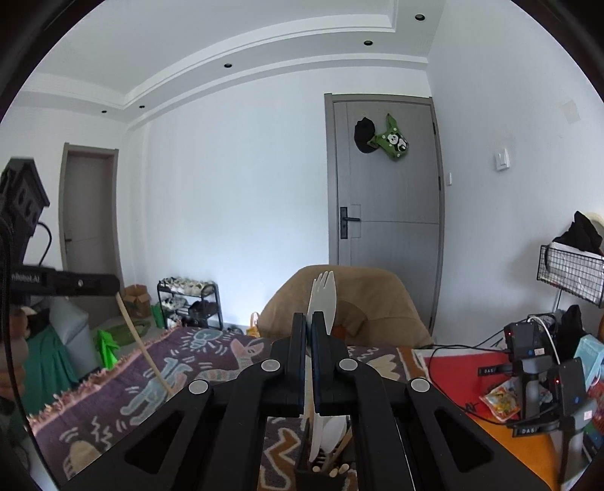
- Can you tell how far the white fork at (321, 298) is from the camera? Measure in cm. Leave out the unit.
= 12.1
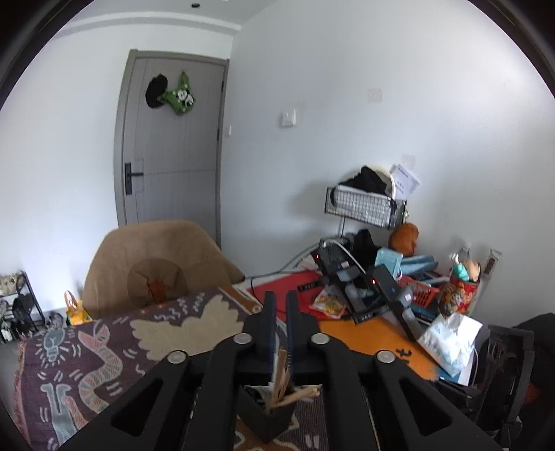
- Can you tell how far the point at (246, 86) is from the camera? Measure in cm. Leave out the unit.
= 121.5
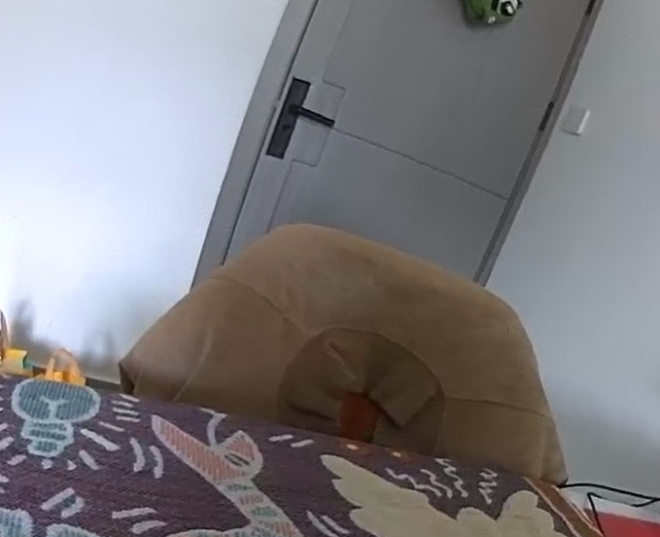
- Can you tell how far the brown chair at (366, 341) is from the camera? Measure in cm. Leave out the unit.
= 75.9
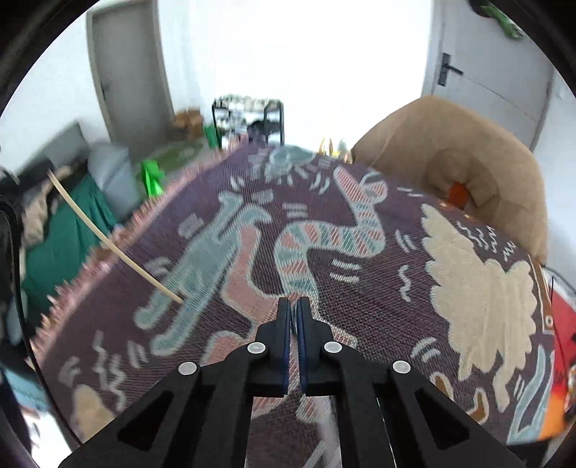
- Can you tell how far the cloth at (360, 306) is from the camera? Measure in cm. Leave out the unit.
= 20.6
